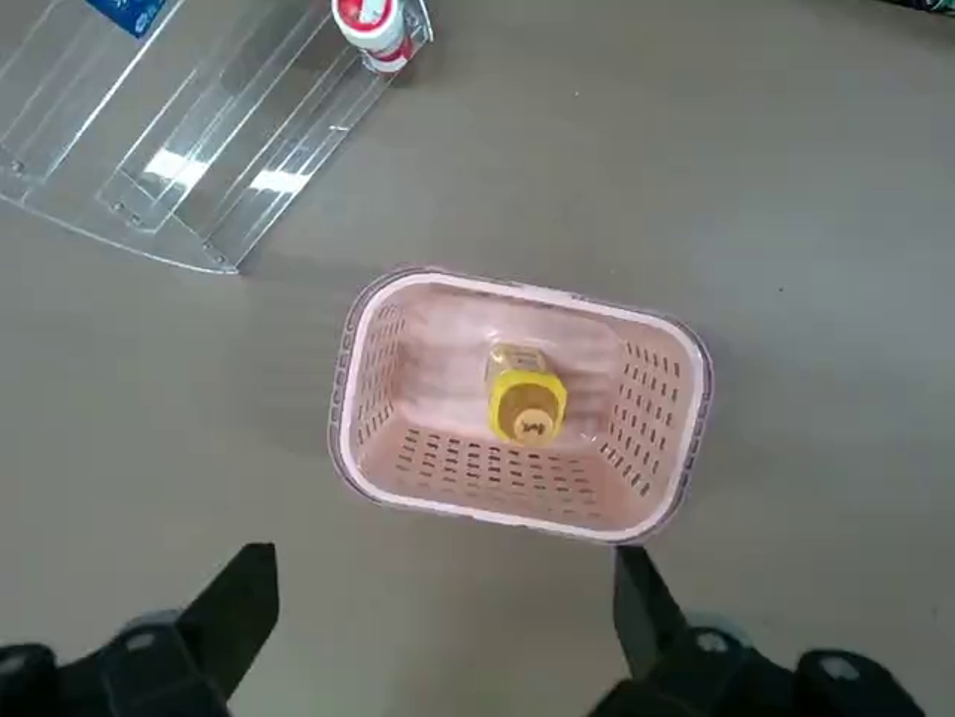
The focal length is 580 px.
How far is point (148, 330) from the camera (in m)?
0.624
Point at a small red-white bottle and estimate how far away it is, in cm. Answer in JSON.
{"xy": [373, 24], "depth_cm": 46.6}
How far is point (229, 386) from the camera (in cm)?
63.6
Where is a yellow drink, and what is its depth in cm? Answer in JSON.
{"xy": [523, 396], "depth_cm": 44.8}
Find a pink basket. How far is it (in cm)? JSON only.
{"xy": [494, 472], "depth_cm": 53.4}
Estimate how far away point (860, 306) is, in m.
0.634
